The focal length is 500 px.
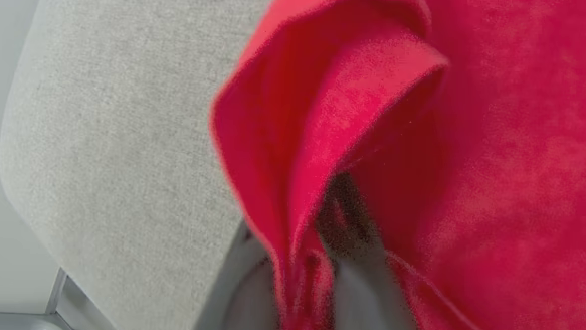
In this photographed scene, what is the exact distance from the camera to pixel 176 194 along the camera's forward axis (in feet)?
0.775

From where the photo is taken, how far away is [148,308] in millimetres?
246

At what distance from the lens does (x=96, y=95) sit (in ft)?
1.034

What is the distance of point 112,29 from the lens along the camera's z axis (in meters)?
0.317

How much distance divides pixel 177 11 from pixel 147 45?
3.1 centimetres

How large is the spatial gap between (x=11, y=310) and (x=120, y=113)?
907 millimetres

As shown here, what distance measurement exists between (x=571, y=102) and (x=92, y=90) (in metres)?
0.291

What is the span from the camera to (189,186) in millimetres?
228

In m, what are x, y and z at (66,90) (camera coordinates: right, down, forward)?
(-0.163, -0.054, 0.352)

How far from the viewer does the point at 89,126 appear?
0.315 m

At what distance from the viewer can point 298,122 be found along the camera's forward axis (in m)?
0.092

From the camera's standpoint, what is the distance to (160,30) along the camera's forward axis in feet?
0.884

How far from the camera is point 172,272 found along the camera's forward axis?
0.233m

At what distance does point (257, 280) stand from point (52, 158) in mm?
327

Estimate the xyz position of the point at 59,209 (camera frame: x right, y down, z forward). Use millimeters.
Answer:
(-159, 30, 338)

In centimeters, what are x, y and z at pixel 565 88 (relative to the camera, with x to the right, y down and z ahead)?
(6.0, -1.7, 10.6)
